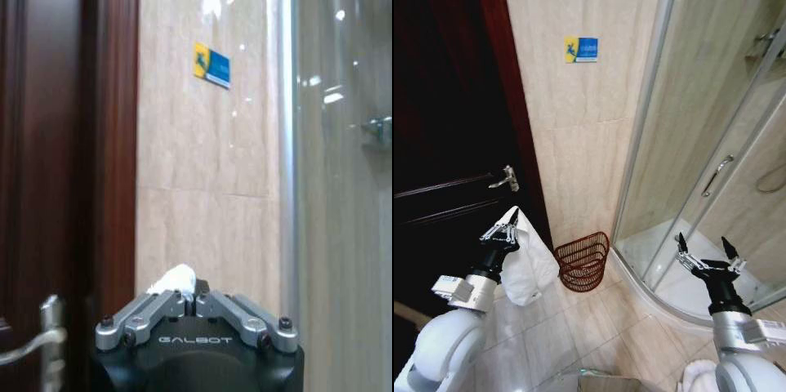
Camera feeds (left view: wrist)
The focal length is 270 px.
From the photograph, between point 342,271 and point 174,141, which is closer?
point 174,141

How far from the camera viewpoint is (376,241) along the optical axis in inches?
27.60

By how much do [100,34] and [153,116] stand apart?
0.152m

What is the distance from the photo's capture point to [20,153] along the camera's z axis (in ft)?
1.494

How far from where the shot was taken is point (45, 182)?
48.0cm

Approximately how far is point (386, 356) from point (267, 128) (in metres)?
0.502

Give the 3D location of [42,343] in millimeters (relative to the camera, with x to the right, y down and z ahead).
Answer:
(-273, 197, 449)

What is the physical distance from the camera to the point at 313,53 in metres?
0.813

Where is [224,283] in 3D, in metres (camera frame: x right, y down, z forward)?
(0.067, 0.158, 0.654)

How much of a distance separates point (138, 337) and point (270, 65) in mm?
814

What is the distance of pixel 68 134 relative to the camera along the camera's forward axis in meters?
0.508

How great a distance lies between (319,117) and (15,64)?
74.8 centimetres

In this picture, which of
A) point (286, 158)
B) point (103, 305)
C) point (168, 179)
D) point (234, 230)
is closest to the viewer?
point (103, 305)

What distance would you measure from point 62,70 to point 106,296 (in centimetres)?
33.9

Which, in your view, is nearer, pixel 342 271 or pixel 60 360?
pixel 60 360

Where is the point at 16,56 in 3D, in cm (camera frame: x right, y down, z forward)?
(-32.3, -18.9, 45.4)

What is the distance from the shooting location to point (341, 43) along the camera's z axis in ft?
2.488

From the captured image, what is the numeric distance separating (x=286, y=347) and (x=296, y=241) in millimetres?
722

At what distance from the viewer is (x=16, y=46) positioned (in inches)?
17.87

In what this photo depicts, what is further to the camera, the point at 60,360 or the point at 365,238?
the point at 365,238

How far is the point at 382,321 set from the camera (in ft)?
2.165

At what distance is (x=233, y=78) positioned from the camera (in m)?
0.707

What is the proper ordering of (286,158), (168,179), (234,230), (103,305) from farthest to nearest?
(286,158) → (234,230) → (168,179) → (103,305)
